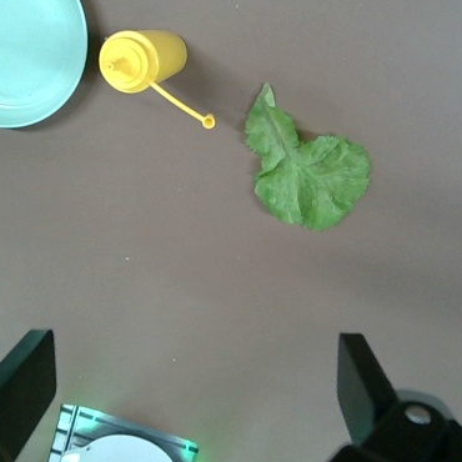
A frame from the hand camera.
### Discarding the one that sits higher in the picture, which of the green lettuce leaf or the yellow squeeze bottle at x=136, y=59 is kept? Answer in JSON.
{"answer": "the green lettuce leaf"}

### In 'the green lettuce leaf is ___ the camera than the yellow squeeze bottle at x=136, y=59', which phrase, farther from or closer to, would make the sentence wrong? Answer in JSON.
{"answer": "closer to"}

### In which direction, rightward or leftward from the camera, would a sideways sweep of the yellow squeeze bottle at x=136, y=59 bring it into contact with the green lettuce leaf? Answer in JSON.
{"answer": "rightward"}

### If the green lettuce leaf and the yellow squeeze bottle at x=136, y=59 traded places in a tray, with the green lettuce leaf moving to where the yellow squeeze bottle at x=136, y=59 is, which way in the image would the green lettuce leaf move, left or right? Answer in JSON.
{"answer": "left"}

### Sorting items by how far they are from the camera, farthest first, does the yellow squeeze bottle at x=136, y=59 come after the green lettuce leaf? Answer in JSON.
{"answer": "yes"}

